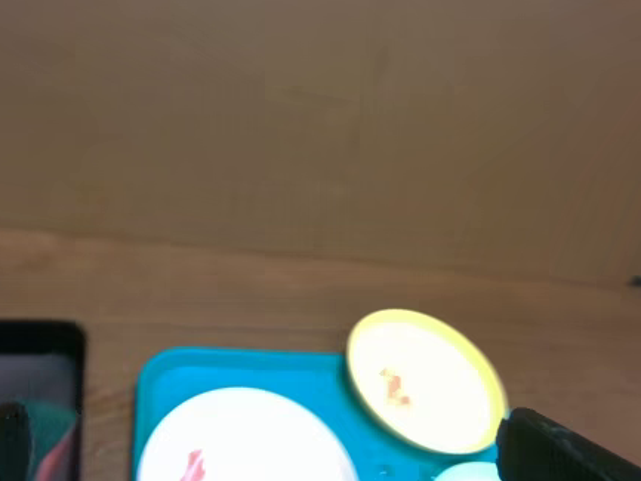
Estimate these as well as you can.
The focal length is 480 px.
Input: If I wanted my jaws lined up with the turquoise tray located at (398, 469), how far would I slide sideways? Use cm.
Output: 12.8 cm right
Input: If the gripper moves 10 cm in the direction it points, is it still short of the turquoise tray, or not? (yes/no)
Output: yes
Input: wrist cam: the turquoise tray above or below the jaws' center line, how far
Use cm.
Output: 31.5 cm down
